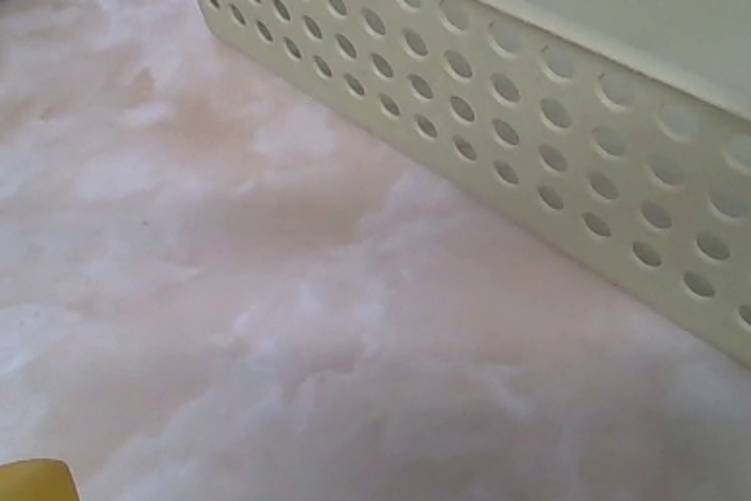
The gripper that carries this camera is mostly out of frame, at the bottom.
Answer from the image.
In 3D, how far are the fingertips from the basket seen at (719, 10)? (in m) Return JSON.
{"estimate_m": 0.259}

